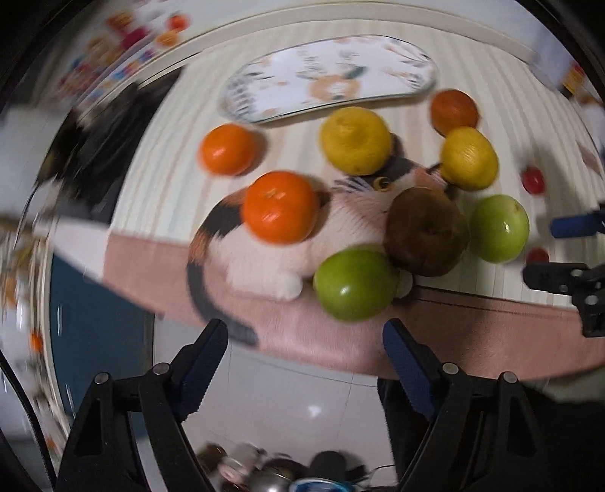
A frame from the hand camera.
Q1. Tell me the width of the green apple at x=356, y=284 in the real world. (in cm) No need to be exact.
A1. 5 cm

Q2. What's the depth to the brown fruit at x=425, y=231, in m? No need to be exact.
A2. 0.12 m

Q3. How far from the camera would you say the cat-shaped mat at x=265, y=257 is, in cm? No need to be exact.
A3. 21 cm

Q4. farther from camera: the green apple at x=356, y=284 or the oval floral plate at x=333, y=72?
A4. the oval floral plate

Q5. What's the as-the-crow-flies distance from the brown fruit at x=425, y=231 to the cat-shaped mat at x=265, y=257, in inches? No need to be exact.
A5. 5 in

